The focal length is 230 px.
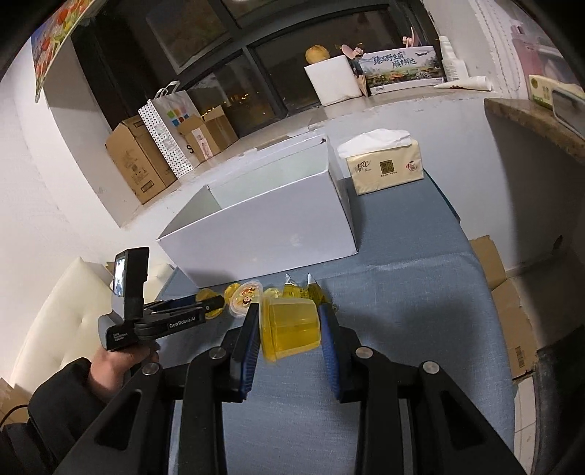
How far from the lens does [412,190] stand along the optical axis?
332 mm

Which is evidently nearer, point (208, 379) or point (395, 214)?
point (208, 379)

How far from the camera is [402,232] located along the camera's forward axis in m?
0.27

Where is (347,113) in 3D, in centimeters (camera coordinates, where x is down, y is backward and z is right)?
(-31.6, -42.8, 13.5)

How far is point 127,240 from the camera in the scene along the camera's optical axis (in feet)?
2.83

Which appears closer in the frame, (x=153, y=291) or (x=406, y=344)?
(x=406, y=344)

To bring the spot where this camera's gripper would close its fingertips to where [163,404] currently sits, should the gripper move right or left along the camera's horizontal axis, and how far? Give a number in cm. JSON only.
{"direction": "left", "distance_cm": 4.2}

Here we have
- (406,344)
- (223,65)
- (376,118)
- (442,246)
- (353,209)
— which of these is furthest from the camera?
(223,65)

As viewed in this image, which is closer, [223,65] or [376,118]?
[376,118]

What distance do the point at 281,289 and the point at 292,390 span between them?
0.14 meters

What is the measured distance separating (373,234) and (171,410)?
299 mm

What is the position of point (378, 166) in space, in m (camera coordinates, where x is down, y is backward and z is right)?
(-0.146, -0.339, 0.154)

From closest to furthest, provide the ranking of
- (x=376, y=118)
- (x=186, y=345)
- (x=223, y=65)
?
(x=186, y=345), (x=376, y=118), (x=223, y=65)

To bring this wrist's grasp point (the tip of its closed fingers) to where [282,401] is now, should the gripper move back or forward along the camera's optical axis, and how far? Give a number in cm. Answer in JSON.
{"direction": "forward", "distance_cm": 5.0}

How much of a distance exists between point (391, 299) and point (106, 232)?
121.7cm

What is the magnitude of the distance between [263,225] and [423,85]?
0.78 m

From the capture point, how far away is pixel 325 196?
0.23 m

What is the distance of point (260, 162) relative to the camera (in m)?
0.42

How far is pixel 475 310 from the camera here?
154mm

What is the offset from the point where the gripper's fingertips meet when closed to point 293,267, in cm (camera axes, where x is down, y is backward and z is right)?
(-1.6, -18.5, 0.7)

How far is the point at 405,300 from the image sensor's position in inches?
8.05

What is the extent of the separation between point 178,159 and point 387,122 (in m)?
0.83

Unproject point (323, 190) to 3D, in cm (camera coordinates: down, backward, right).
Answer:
(-6.6, -22.9, 3.8)

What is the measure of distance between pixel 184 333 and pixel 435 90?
0.81 metres

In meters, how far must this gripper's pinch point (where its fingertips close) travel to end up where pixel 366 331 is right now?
0.11

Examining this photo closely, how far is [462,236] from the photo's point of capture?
22.0 centimetres

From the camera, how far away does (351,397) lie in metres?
0.06
